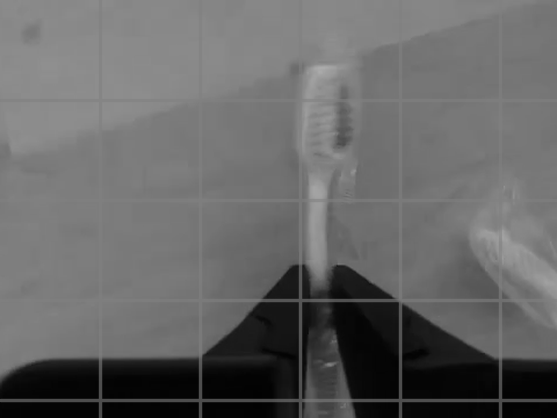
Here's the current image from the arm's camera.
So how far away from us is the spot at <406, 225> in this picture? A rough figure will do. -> Roughly 108 millimeters from the viewpoint.
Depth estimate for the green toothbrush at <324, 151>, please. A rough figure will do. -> It's roughly 110 millimeters from the lens.
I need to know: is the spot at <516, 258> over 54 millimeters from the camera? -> Yes.
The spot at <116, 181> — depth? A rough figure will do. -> I'd say 113 millimeters.
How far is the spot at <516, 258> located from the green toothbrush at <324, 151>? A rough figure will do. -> They're about 64 millimeters apart.
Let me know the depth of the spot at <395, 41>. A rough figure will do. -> It's about 118 millimeters away.
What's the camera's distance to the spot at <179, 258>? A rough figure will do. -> Somewhere near 111 millimeters.
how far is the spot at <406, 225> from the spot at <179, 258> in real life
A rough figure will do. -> My estimate is 67 millimeters.
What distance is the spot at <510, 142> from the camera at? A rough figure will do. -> It's 115 millimeters away.
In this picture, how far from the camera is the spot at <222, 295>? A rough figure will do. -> Approximately 110 millimeters.
